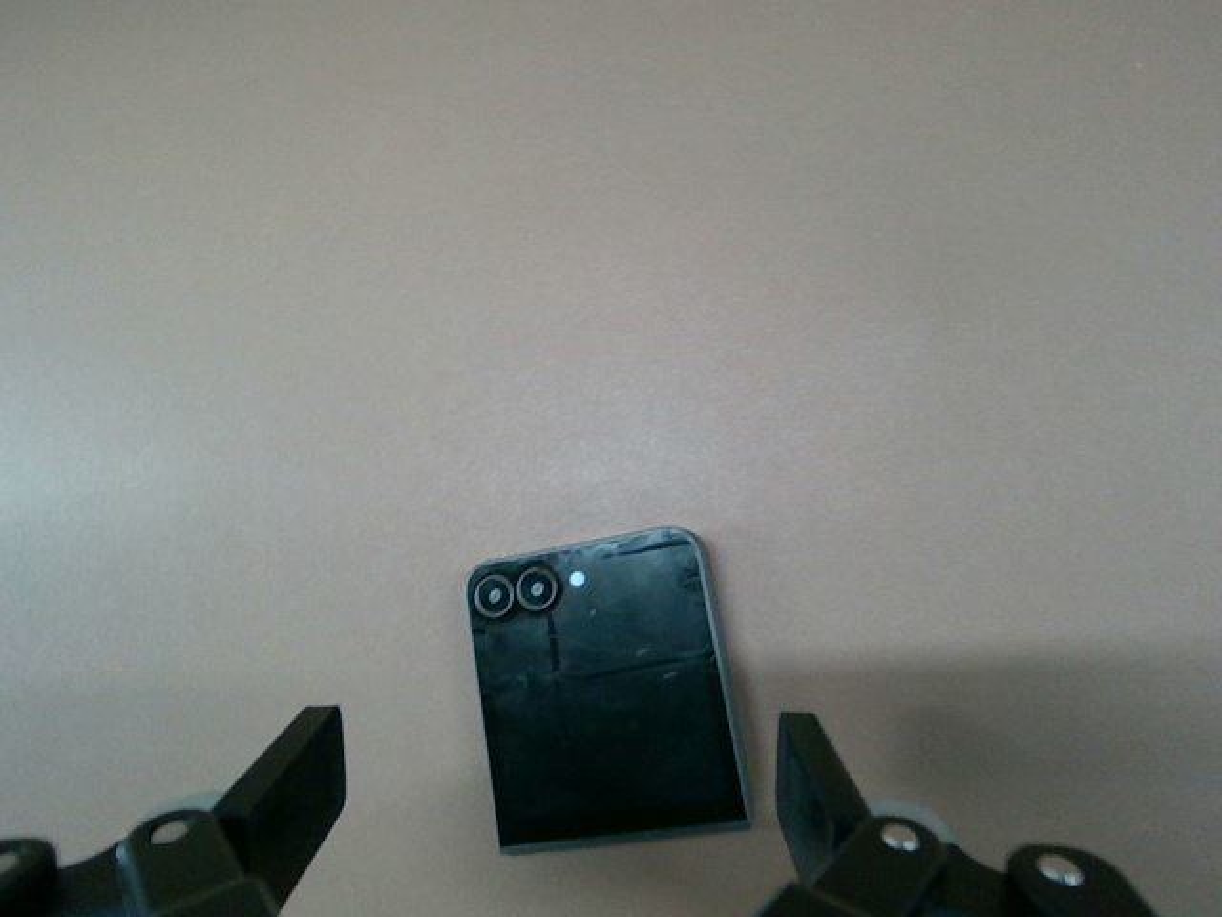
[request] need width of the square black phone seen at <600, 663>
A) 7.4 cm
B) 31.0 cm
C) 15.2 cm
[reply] A) 7.4 cm
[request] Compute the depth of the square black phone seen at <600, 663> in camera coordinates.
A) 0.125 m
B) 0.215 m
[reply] B) 0.215 m
